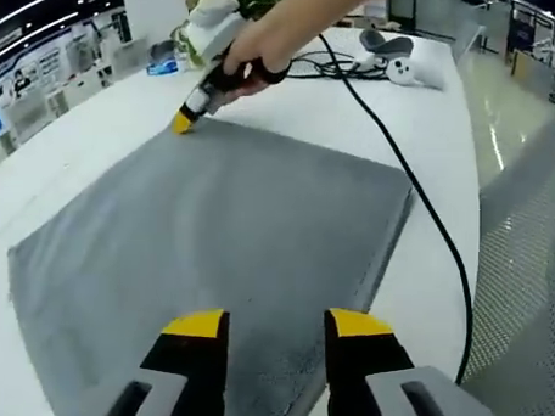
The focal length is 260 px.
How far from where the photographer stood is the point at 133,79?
806mm

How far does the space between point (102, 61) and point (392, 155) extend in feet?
9.760

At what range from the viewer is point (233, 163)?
0.289 meters

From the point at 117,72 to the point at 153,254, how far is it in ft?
9.001

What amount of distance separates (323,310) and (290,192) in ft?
0.393

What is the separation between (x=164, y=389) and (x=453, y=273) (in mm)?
198

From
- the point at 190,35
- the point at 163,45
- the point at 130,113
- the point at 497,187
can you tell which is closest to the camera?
the point at 497,187

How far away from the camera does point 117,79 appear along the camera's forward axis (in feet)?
6.679

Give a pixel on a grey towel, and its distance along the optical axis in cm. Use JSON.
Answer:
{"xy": [211, 239], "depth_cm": 21.4}

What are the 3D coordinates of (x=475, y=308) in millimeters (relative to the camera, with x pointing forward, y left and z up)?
(138, -144, -77)

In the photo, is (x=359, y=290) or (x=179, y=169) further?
(x=179, y=169)

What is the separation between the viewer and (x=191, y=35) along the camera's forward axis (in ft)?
0.811

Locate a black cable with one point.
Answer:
[442, 231]

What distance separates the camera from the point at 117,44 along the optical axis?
214.2cm

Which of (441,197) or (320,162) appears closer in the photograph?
(441,197)

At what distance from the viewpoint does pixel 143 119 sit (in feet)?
1.447

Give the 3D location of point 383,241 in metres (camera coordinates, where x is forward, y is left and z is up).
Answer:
(0.193, -0.085, -0.027)

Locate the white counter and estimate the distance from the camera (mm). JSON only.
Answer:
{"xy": [89, 130], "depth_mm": 468}

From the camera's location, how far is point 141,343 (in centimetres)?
14.8

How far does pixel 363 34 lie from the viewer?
60.7cm
